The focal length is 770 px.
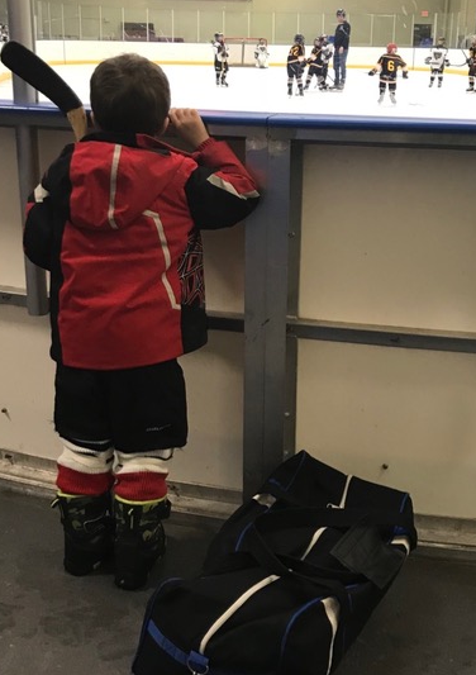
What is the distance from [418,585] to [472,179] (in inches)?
34.2

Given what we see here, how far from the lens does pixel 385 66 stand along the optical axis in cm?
201

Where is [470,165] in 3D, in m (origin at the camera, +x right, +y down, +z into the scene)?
(0.47, -0.35, 1.56)

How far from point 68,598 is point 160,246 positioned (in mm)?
752

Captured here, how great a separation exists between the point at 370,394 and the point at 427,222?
0.41m

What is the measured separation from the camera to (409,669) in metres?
1.40

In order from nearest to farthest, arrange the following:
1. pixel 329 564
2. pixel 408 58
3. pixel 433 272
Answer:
pixel 329 564
pixel 433 272
pixel 408 58

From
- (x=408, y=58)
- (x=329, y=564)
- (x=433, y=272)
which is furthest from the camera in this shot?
(x=408, y=58)

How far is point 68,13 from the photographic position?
2013 millimetres

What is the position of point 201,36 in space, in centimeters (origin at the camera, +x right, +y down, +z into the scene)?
(-10, -80, 205)

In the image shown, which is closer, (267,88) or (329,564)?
(329,564)

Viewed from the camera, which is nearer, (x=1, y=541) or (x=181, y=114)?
(x=181, y=114)

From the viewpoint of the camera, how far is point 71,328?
1513 millimetres

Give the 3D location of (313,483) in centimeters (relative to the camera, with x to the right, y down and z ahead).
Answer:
(16, 31, 165)

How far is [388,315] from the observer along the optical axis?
170 cm

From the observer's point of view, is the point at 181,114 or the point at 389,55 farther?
the point at 389,55

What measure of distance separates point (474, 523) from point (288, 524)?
0.54 meters

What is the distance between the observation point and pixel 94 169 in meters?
1.39

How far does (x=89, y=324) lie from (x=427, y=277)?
72cm

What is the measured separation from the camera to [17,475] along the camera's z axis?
207cm

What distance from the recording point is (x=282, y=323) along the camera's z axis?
1.67m

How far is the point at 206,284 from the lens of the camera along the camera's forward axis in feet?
5.83

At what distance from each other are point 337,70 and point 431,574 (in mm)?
1320
